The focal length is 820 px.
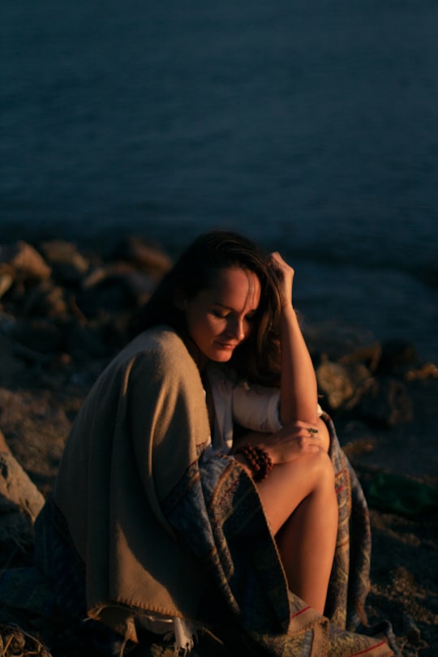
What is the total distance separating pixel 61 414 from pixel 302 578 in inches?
112

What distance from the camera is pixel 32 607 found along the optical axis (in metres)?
2.95

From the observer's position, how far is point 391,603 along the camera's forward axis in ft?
11.4

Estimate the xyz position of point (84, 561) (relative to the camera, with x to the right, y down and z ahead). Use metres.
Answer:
(-0.47, 0.81, 2.87)

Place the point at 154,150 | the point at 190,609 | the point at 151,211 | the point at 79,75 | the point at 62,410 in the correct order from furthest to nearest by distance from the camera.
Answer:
the point at 79,75
the point at 154,150
the point at 151,211
the point at 62,410
the point at 190,609

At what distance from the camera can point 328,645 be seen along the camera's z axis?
2824 mm

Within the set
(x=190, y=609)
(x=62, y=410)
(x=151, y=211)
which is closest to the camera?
(x=190, y=609)

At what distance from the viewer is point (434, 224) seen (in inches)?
439

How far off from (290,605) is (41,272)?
6.60 meters

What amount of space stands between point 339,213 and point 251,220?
4.20 ft

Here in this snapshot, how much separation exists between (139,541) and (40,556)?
0.61 meters

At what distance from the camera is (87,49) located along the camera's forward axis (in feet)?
81.8

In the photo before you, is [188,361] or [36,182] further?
[36,182]

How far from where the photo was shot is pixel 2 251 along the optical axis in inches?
360

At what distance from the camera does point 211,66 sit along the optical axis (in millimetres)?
21578

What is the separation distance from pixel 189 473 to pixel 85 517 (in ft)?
1.45

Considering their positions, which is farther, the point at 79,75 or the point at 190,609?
the point at 79,75

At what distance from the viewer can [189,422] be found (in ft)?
8.84

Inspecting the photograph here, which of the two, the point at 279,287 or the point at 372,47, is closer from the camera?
the point at 279,287

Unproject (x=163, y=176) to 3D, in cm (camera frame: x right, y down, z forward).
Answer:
(-97, -265, 1434)

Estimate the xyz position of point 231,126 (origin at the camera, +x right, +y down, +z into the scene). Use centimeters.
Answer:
(25, -401, 1639)

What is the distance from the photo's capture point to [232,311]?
295 cm

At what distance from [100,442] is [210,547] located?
50cm
